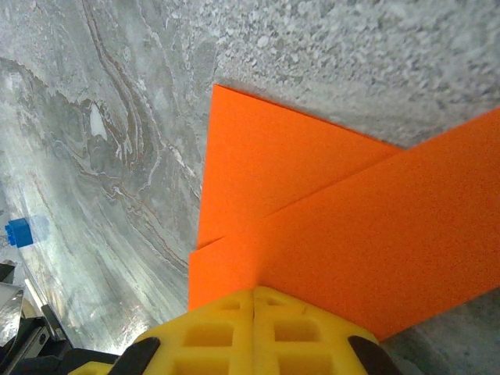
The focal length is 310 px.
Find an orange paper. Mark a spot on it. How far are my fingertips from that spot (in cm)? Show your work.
Where the fingertips would meet: at (254, 303), depth ≈ 9.3 cm
Orange paper: at (393, 245), depth ≈ 5.9 cm
Forward = object depth - fingertip depth = 5.9 - 9.3 = -3.4 cm
Right of the fingertips ≈ 2.6 cm
Down from the fingertips ≈ -2.4 cm
Total distance = √(forward² + right² + down²) = √((-3.4)² + 2.6² + (-2.4)²) = 4.9 cm
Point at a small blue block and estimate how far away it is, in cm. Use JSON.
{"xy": [18, 230], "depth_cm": 42.2}
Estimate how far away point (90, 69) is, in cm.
15.1
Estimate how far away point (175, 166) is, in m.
0.113
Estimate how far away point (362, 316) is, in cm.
6.7
